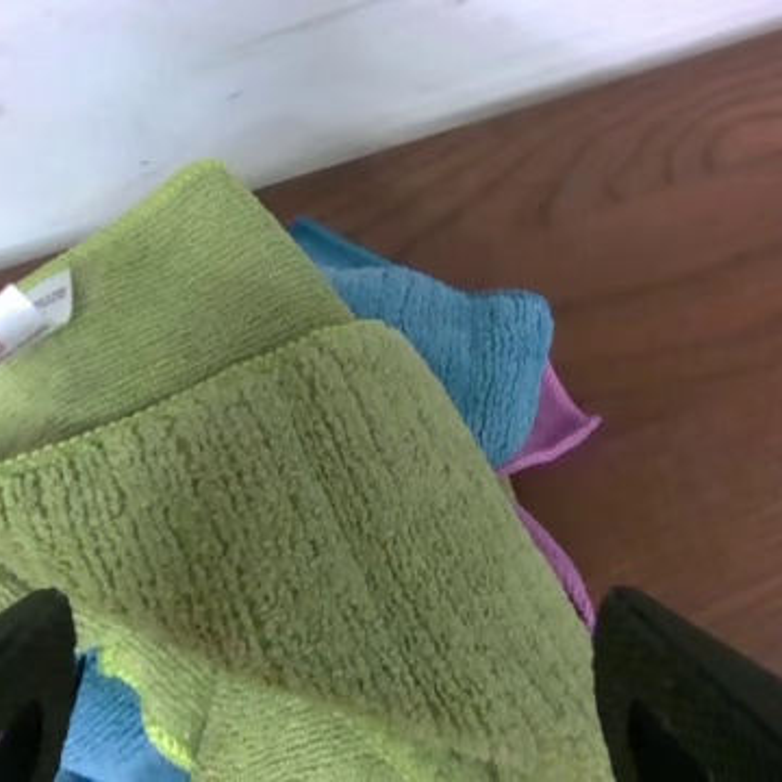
Should you shift left or right to be lined up with the blue cloth near [476, 333]? right
What's the remaining forward stroke to the blue cloth near [476, 333]? 129 millimeters
